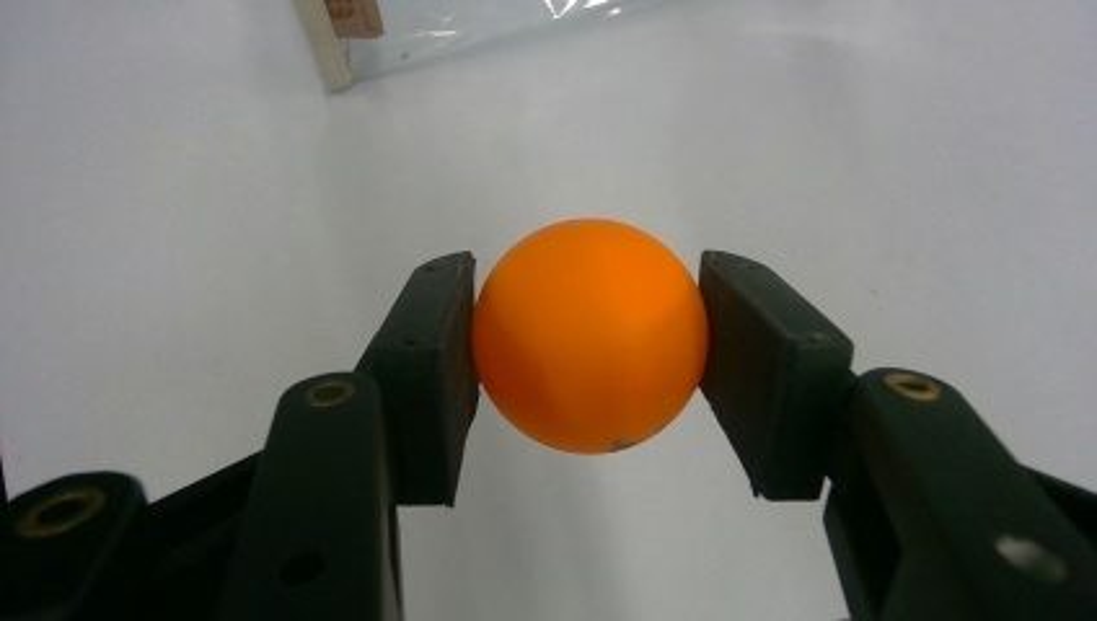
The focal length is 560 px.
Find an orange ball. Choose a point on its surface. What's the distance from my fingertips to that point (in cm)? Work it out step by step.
Where the fingertips would meet: pixel (592, 342), depth ≈ 11.2 cm
Orange ball: pixel (588, 316), depth ≈ 8.9 cm
Ahead = object depth - fingertip depth = 8.9 - 11.2 = -2.3 cm
Right of the fingertips ≈ -0.2 cm
Down from the fingertips ≈ -0.5 cm
Straight-line distance = sqrt(ahead^2 + right^2 + down^2) = sqrt((-2.3)^2 + (-0.2)^2 + (-0.5)^2) = 2.4 cm
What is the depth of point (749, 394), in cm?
8.5
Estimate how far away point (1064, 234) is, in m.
0.222
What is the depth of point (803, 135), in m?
0.229
